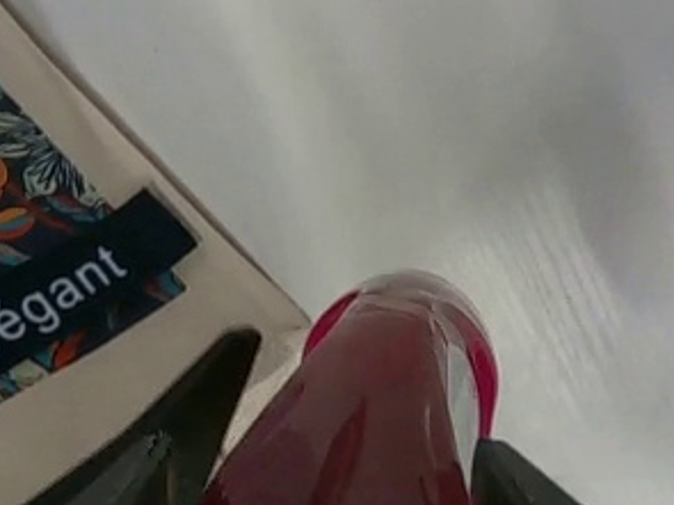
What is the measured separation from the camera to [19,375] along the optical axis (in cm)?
35.8

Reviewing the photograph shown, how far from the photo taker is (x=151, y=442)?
0.457 ft

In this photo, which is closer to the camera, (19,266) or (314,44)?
(314,44)

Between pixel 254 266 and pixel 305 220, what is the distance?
46mm

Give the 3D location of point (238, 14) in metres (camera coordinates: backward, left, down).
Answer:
(-0.354, 0.038, -0.091)

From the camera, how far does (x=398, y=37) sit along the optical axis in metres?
0.308

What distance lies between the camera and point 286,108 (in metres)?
0.356

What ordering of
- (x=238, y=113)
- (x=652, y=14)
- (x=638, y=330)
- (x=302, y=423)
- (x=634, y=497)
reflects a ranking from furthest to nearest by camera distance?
1. (x=238, y=113)
2. (x=634, y=497)
3. (x=638, y=330)
4. (x=652, y=14)
5. (x=302, y=423)

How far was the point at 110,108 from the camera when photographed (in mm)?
433

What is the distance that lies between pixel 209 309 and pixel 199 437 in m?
0.170

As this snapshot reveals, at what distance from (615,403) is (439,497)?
18.5cm

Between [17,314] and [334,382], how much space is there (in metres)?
0.247

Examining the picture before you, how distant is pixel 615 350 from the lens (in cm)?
29.8

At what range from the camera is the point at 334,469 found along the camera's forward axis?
13.4cm

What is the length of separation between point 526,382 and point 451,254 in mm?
55

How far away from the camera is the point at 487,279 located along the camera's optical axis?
32.2 cm

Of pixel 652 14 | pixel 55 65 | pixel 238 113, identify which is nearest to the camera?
pixel 652 14

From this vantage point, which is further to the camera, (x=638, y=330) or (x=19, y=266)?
(x=19, y=266)

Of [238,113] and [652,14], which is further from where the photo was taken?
[238,113]

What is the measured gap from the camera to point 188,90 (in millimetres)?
391

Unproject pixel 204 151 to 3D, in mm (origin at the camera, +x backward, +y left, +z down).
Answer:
(-401, 58, -44)

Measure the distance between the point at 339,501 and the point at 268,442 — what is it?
0.020 meters

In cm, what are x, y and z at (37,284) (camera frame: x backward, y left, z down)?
(-38.0, 12.7, 1.4)
